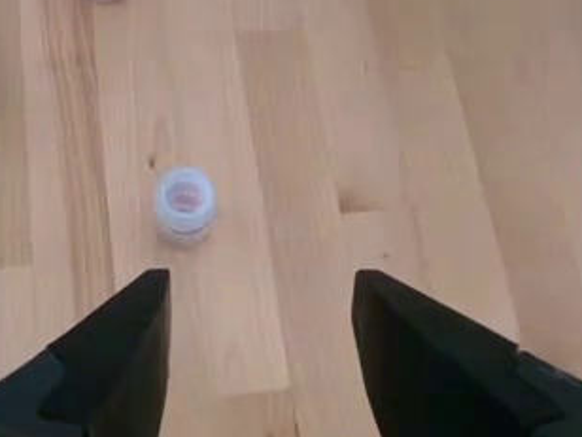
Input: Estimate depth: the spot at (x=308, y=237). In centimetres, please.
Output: 37.8 centimeters
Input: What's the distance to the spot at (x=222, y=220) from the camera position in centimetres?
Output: 37.1 centimeters
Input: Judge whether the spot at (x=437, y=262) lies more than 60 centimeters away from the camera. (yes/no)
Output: no
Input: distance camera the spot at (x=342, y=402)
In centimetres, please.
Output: 35.9 centimeters
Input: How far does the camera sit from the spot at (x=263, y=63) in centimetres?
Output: 40.2 centimeters
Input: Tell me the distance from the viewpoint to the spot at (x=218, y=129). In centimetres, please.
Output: 38.5 centimeters
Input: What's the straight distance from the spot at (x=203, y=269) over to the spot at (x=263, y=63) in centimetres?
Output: 14.3 centimeters
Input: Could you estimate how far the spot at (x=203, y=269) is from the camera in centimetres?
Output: 36.2 centimeters
